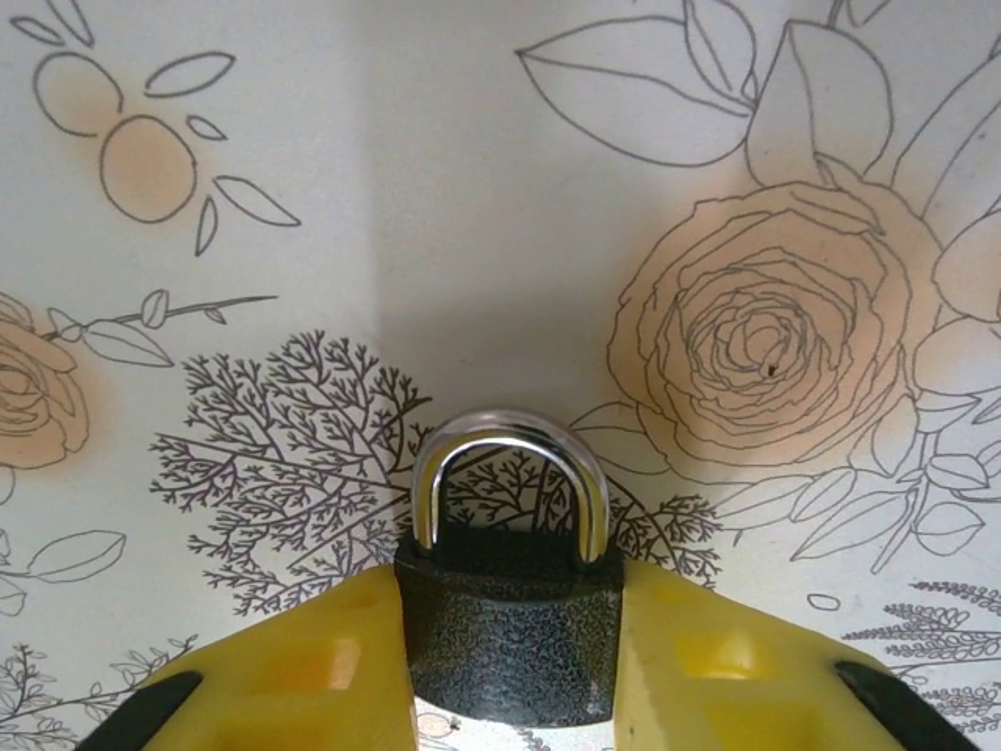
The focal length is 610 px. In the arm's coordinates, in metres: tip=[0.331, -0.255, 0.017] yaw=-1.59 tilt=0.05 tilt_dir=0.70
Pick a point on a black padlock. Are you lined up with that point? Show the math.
Black padlock: pixel (509, 628)
Going straight down, the gripper lands at: (517, 599)
Gap right in the image ≈ -0.001 m
Gap up in the image ≈ 0.005 m, ignoring height (the point only appears below the landing spot because of the viewpoint)
Image right, in the arm's axes = (cos(yaw), sin(yaw)) = (cos(-1.59), sin(-1.59)) = (-0.019, -1.000)
Image up, in the arm's axes = (-sin(yaw), cos(yaw)) = (1.000, -0.019)
Move = gap right · image right + gap up · image up = -0.001 · (-0.019, -1.000) + 0.005 · (1.000, -0.019) = (0.005, 0.001) m
New position = tip + move = (0.331, -0.255) + (0.005, 0.001) = (0.336, -0.254) m
Distance to move = √(0.005² + 0.001²) = 0.005 m
Lined up (within 0.02 m)? 0.005 < 0.02, so yes
